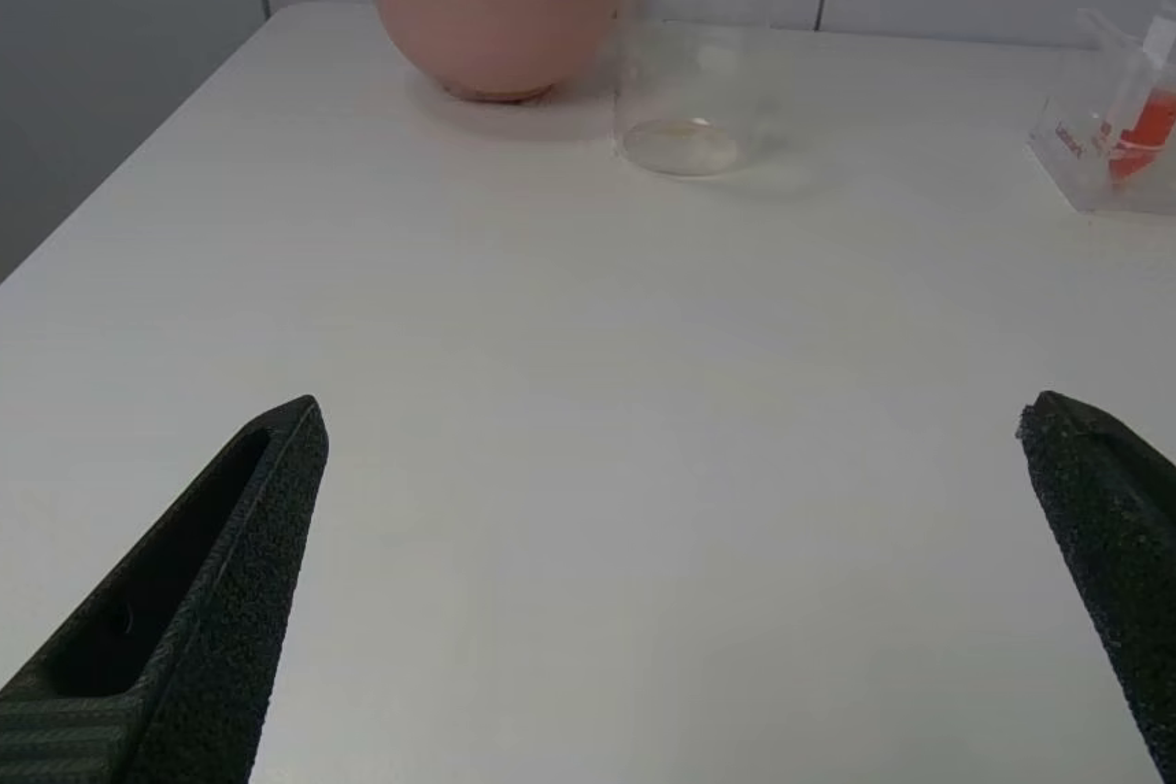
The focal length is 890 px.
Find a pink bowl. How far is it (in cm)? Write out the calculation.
Pixel: (498, 28)
Opposite edges: (388, 32), (607, 32)
Size in pixels = 607 - 388 = 219 px
Physical size ≈ 12.1 cm
Depth = focal length × physical size / size in pixels = 890 × 12.1 / 219 = 49.2 cm
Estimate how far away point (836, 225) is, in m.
0.43
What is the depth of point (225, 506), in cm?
9.7
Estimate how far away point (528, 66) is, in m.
0.49
